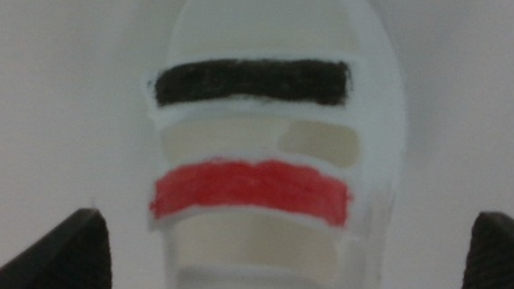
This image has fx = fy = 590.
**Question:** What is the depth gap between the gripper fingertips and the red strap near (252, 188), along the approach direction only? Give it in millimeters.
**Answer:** 9

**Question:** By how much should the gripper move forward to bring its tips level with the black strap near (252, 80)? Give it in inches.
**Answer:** 1.0

